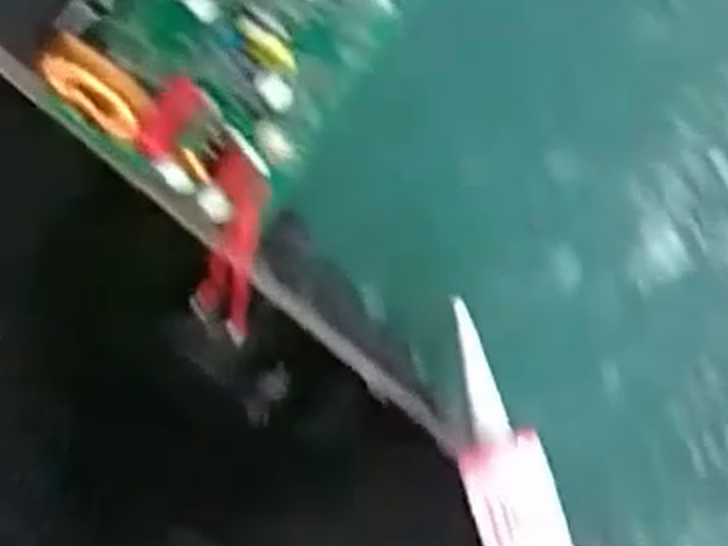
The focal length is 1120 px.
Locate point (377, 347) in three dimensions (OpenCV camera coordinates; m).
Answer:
(0.005, 0.026, 0.412)

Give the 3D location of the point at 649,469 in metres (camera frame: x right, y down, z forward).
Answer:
(0.102, 0.069, 0.402)

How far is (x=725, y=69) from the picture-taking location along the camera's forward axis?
0.433m

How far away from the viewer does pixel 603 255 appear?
0.418m

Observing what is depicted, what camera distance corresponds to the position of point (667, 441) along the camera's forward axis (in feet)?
1.325

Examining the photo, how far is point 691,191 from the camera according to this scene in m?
0.424

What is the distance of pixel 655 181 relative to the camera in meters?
0.424

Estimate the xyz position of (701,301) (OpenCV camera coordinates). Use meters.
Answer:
(0.126, 0.010, 0.416)

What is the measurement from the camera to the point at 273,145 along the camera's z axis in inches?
16.38

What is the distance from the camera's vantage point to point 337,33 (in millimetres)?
432

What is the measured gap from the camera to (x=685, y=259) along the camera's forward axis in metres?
0.419

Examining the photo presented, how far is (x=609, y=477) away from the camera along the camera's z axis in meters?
0.402
